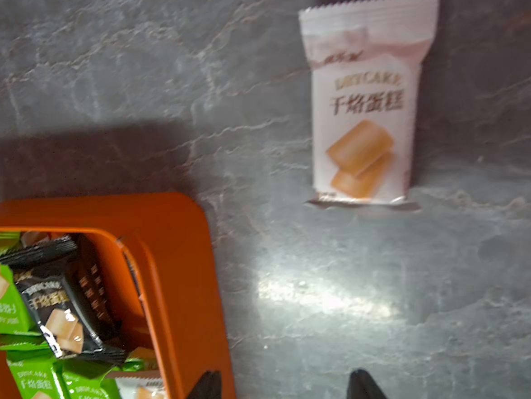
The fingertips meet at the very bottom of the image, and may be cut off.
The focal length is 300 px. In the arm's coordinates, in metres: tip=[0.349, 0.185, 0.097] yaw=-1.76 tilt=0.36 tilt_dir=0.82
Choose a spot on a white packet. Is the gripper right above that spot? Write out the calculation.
White packet: at (368, 40)
Spot straight below the gripper: (328, 270)
Offset right in the image ≈ 0.014 m
Offset up in the image ≈ 0.107 m
Image right, in the arm's axes = (cos(yaw), sin(yaw)) = (cos(-1.76), sin(-1.76)) = (-0.188, -0.982)
Image up, in the arm's axes = (-sin(yaw), cos(yaw)) = (0.982, -0.188)
Move = offset right × image right + offset up × image up = 0.014 × (-0.188, -0.982) + 0.107 × (0.982, -0.188) = (0.102, -0.034) m
Target = tip + move = (0.349, 0.185) + (0.102, -0.034) = (0.451, 0.151) m
Distance to move = √(0.102² + (-0.034)²) = 0.108 m
Lined up (within 0.02 m)? 0.108 ≥ 0.02, so no
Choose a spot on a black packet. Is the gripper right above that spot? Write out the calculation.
Black packet: at (49, 269)
Spot straight below the gripper: (328, 270)
Offset right in the image ≈ -0.169 m
Offset up in the image ≈ -0.008 m
Image right, in the arm's axes = (cos(yaw), sin(yaw)) = (cos(-1.76), sin(-1.76)) = (-0.188, -0.982)
Image up, in the arm's axes = (-sin(yaw), cos(yaw)) = (0.982, -0.188)
Move = offset right × image right + offset up × image up = -0.169 × (-0.188, -0.982) + (-0.008) × (0.982, -0.188) = (0.024, 0.167) m
Target = tip + move = (0.349, 0.185) + (0.024, 0.167) = (0.373, 0.352) m
Distance to move = √(0.024² + 0.167²) = 0.169 m
Lined up (within 0.02 m)? 0.169 ≥ 0.02, so no
